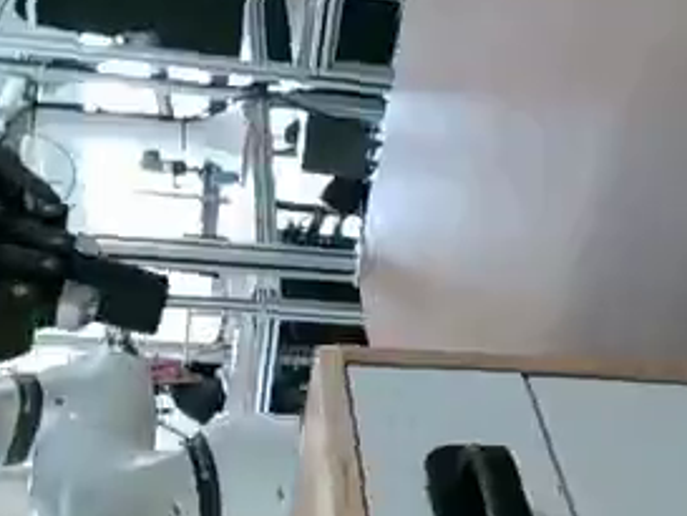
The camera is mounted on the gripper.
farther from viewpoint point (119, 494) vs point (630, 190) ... Point (119, 494)
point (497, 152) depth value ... 90.1 centimetres
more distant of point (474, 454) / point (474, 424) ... Point (474, 424)
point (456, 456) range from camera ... 36.1 centimetres
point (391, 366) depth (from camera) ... 43.0 centimetres
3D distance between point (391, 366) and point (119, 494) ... 50.7 centimetres
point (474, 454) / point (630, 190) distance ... 31.9 centimetres
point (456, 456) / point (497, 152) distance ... 57.4 centimetres
